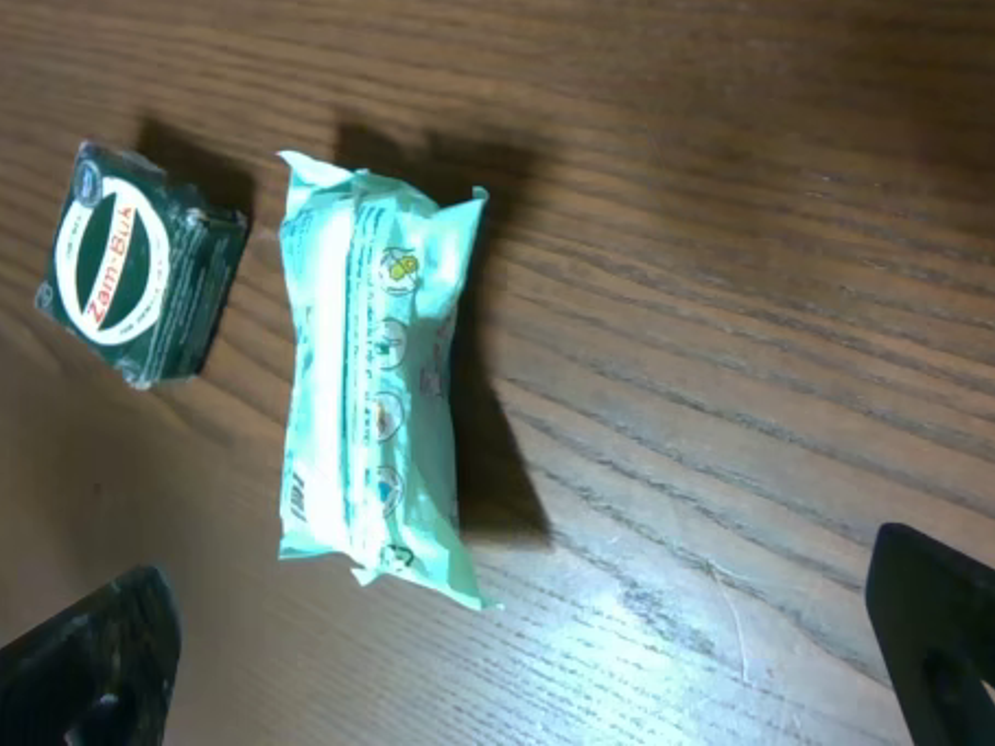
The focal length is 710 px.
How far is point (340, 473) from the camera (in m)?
0.18
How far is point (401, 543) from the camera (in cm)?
17.6
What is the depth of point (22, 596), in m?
0.31
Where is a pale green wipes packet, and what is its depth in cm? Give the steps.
Location: (379, 246)
Opposite edges: (381, 573), (383, 177)
Apparent size = sqrt((383 - 381)^2 + (573 - 177)^2) = 396 px
Real size: about 10.1 cm
Depth = focal length * real size / apparent size = 710 * 10.1 / 396 = 18.1 cm
